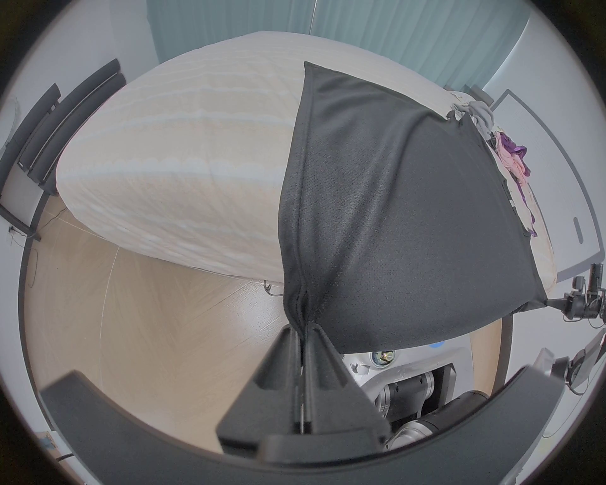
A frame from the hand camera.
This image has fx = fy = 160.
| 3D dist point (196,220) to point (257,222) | 3.0 inches |
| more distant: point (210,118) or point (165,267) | point (165,267) |
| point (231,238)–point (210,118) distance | 5.7 inches |
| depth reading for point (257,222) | 6.3 inches |
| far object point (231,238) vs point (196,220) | point (231,238) |
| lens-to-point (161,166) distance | 4.8 inches |
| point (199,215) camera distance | 6.3 inches |
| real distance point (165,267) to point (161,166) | 20.0 inches |
